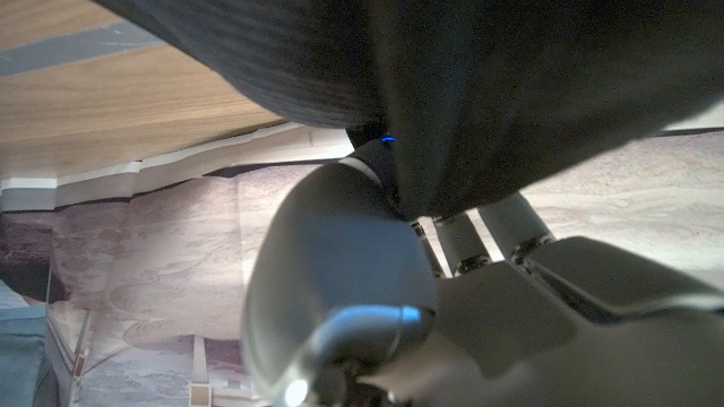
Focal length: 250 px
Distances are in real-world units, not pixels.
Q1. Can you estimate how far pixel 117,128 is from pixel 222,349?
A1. 24.9 cm.

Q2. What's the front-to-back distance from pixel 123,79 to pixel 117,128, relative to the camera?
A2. 8.3 cm.

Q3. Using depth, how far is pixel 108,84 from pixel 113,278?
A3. 24.7 cm.

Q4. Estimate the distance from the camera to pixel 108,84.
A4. 19.4 cm.

